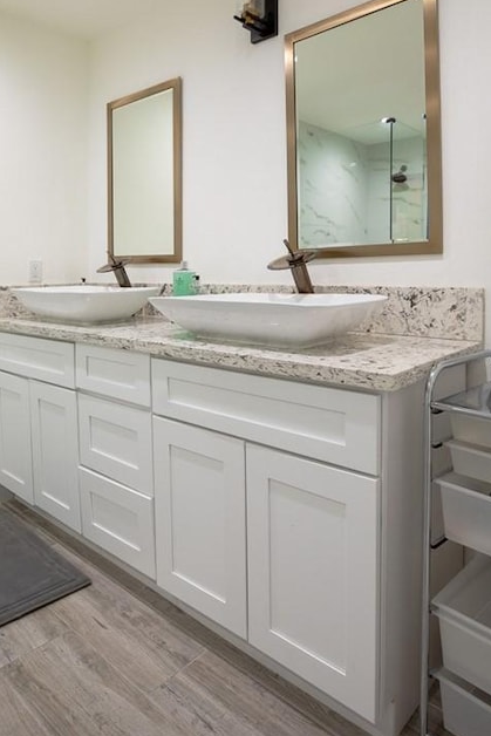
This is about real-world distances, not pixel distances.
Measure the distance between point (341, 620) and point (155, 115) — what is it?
207cm

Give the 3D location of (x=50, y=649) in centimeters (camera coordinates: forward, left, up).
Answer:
(158, 57, -81)

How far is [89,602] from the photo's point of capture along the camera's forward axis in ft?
5.80

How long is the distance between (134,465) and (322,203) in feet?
3.54

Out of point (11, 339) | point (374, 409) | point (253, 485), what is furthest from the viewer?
point (11, 339)

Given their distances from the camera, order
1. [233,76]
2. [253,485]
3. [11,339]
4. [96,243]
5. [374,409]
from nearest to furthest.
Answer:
[374,409]
[253,485]
[233,76]
[11,339]
[96,243]

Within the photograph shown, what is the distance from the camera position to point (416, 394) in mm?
1192

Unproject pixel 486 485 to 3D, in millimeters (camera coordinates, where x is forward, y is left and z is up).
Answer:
(1288, -580, -272)

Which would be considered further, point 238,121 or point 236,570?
point 238,121

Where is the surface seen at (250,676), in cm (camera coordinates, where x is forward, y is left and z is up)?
(148, -1, -81)

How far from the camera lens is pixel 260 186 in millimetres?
1840

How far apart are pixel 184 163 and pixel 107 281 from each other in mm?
811

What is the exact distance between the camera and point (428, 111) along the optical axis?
1.40m

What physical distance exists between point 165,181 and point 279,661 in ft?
6.00

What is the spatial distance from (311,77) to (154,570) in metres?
1.71

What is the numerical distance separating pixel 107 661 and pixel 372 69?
76.5 inches

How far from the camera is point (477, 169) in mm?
1359

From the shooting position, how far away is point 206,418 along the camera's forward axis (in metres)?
1.39

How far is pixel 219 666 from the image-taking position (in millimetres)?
1514

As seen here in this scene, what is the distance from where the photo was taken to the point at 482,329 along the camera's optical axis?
1.41 m

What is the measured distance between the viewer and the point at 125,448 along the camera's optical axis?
1.67 meters

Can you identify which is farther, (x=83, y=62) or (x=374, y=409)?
(x=83, y=62)
